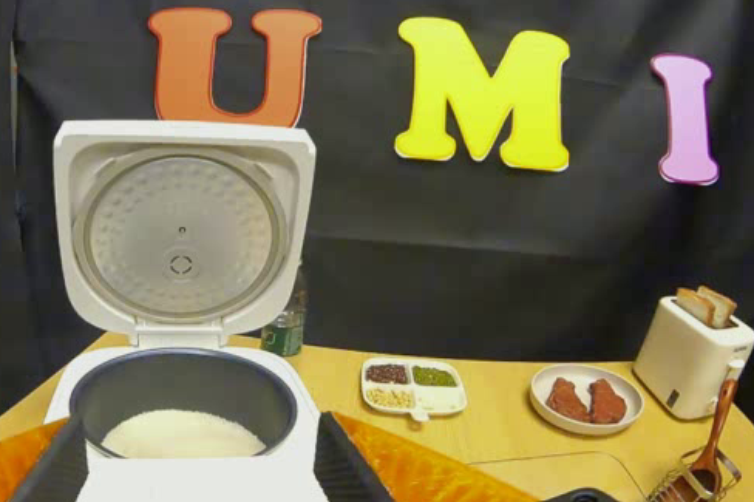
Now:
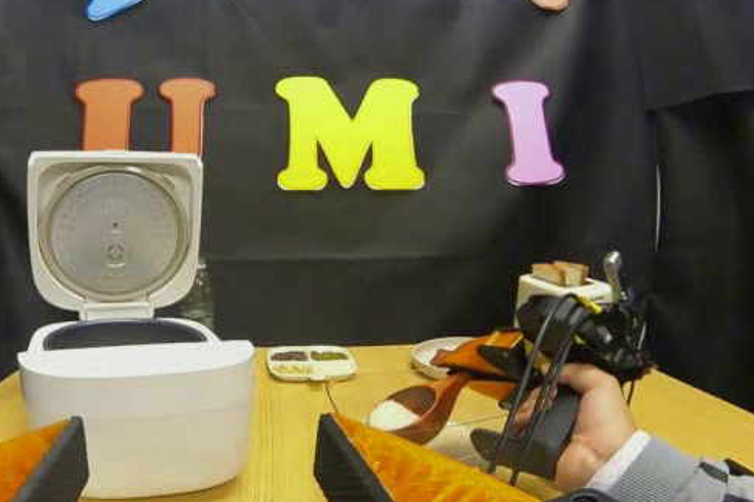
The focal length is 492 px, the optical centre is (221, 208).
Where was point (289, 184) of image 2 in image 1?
[409, 150]
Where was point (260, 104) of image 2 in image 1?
[378, 46]
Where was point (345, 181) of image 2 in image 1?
[476, 153]
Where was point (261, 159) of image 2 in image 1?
[377, 116]
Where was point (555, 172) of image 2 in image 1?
[710, 171]
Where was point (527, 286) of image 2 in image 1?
[667, 313]
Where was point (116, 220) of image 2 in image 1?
[183, 221]
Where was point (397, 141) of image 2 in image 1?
[542, 109]
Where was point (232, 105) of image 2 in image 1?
[343, 46]
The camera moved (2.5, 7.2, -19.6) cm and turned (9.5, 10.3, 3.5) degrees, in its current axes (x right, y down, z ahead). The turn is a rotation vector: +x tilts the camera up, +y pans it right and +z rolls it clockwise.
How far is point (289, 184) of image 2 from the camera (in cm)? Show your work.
In image 1: (409, 150)
Lens distortion: too large to triangulate
Depth ≈ 104.1 cm
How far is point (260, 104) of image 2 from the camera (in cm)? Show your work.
In image 1: (378, 46)
Lens distortion: too large to triangulate
Depth ≈ 104.8 cm
